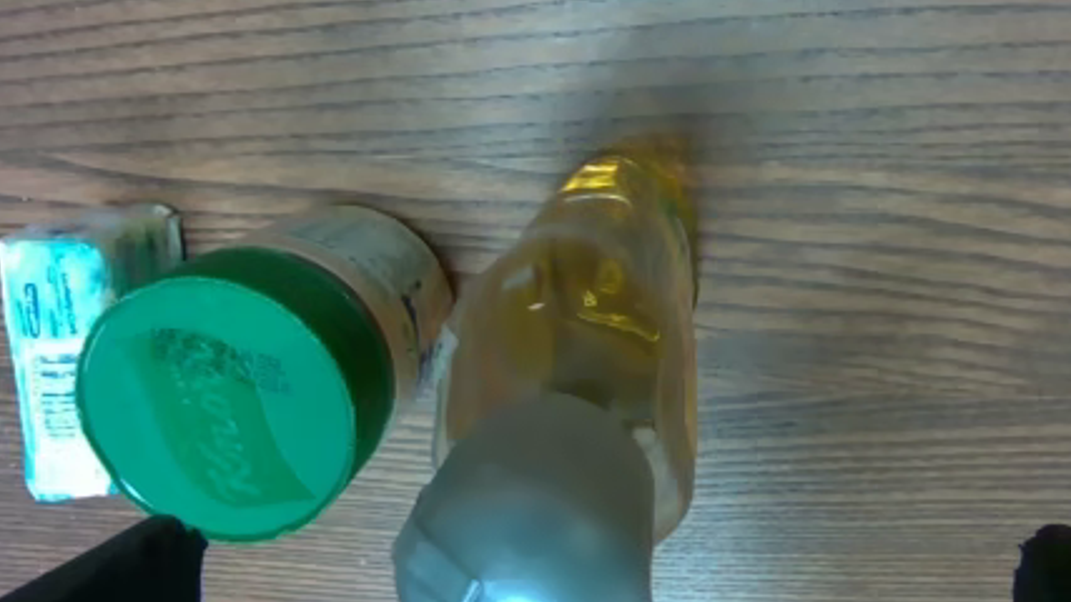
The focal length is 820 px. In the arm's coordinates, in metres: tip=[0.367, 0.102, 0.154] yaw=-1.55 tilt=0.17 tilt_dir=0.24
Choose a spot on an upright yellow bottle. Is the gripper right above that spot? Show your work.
Upright yellow bottle: pixel (588, 359)
Spot straight below the gripper: (627, 562)
Gap right in the image ≈ -0.007 m
Gap up in the image ≈ 0.014 m
Image right, in the arm's axes = (cos(yaw), sin(yaw)) = (cos(-1.55), sin(-1.55)) = (0.021, -1.000)
Image up, in the arm's axes = (-sin(yaw), cos(yaw)) = (1.000, 0.021)
Move = gap right × image right + gap up × image up = -0.007 × (0.021, -1.000) + 0.014 × (1.000, 0.021) = (0.014, 0.007) m
Goal = tip + move = (0.367, 0.102) + (0.014, 0.007) = (0.381, 0.109) m
Length of the move = √(0.014² + 0.007²) = 0.016 m
Lined up (within 0.02 m)? 0.016 < 0.02, so yes
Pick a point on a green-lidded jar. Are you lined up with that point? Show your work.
Green-lidded jar: pixel (224, 400)
Spot straight below the gripper: (627, 562)
Gap right in the image ≈ -0.093 m
Gap up in the image ≈ -0.018 m (measured in the arm's xy plane; from this camera angle, the point appears above the landing spot)
Image right, in the arm's axes = (cos(yaw), sin(yaw)) = (cos(-1.55), sin(-1.55)) = (0.021, -1.000)
Image up, in the arm's axes = (-sin(yaw), cos(yaw)) = (1.000, 0.021)
Move = gap right × image right + gap up × image up = -0.093 × (0.021, -1.000) + (-0.018) × (1.000, 0.021) = (-0.020, 0.093) m
Goal = tip + move = (0.367, 0.102) + (-0.020, 0.093) = (0.347, 0.195) m
Length of the move = √((-0.020)² + 0.093²) = 0.095 m
Lined up (within 0.02 m)? 0.095 ≥ 0.02, so no
